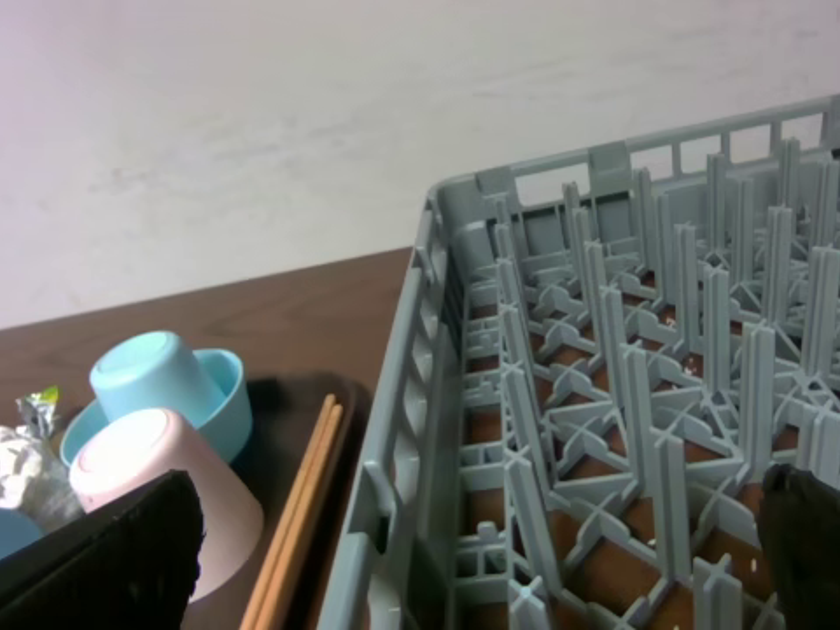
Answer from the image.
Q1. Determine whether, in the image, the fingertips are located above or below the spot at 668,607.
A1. Above.

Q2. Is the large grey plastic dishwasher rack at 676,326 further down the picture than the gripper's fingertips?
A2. No.

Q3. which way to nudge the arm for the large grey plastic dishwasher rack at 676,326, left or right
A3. Right.

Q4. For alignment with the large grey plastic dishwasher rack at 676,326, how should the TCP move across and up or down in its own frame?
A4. Right by 5.4 inches and down by 3.7 inches.

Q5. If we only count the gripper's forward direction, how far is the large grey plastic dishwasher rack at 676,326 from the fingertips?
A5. 10.6 inches.

